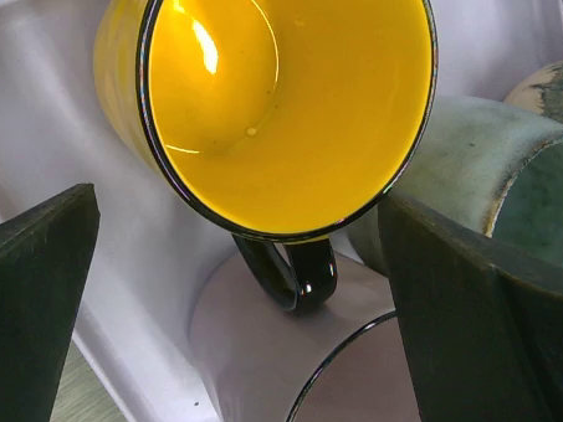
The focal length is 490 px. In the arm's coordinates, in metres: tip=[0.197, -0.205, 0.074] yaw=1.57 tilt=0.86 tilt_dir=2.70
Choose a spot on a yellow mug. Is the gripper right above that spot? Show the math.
Yellow mug: pixel (266, 52)
Where the gripper would land: (236, 196)
Gap right in the picture ≈ 0.034 m
Gap up in the picture ≈ 0.047 m
Picture right, in the arm's axes = (cos(yaw), sin(yaw)) = (cos(1.57), sin(1.57)) = (0.001, 1.000)
Picture up, in the arm's axes = (-sin(yaw), cos(yaw)) = (-1.000, 0.001)
Move = gap right × picture right + gap up × picture up = 0.034 × (0.001, 1.000) + 0.047 × (-1.000, 0.001) = (-0.047, 0.034) m
Goal = tip + move = (0.197, -0.205) + (-0.047, 0.034) = (0.150, -0.171) m
Length of the move = √((-0.047)² + 0.034²) = 0.058 m
Lined up (within 0.02 m)? 0.058 ≥ 0.02, so no
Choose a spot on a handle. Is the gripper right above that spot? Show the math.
Handle: pixel (300, 282)
Where the gripper would land: (236, 196)
Gap right in the picture ≈ 0.013 m
Gap up in the picture ≈ -0.024 m
Picture right, in the arm's axes = (cos(yaw), sin(yaw)) = (cos(1.57), sin(1.57)) = (0.001, 1.000)
Picture up, in the arm's axes = (-sin(yaw), cos(yaw)) = (-1.000, 0.001)
Move = gap right × picture right + gap up × picture up = 0.013 × (0.001, 1.000) + (-0.024) × (-1.000, 0.001) = (0.024, 0.013) m
Goal = tip + move = (0.197, -0.205) + (0.024, 0.013) = (0.221, -0.192) m
Length of the move = √(0.024² + 0.013²) = 0.027 m
Lined up (within 0.02 m)? 0.027 ≥ 0.02, so no
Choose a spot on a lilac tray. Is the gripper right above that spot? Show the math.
Lilac tray: pixel (21, 125)
Where the gripper would land: (236, 196)
Gap right in the picture ≈ -0.058 m
Gap up in the picture ≈ 0.019 m
Picture right, in the arm's axes = (cos(yaw), sin(yaw)) = (cos(1.57), sin(1.57)) = (0.001, 1.000)
Picture up, in the arm's axes = (-sin(yaw), cos(yaw)) = (-1.000, 0.001)
Move = gap right × picture right + gap up × picture up = -0.058 × (0.001, 1.000) + 0.019 × (-1.000, 0.001) = (-0.019, -0.058) m
Goal = tip + move = (0.197, -0.205) + (-0.019, -0.058) = (0.178, -0.263) m
Length of the move = √((-0.019)² + (-0.058)²) = 0.061 m
Lined up (within 0.02 m)? 0.061 ≥ 0.02, so no
